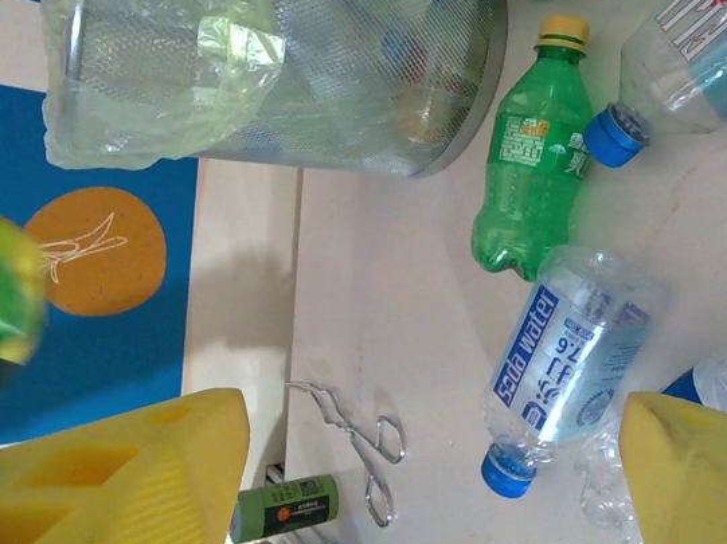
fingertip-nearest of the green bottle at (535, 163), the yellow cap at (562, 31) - The green bottle.
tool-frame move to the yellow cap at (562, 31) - Right: 76 mm, then up: 35 mm, then forward: 265 mm.
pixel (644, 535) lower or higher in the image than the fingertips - Lower.
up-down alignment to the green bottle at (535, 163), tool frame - Down: 33 mm.
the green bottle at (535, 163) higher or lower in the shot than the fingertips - Higher.
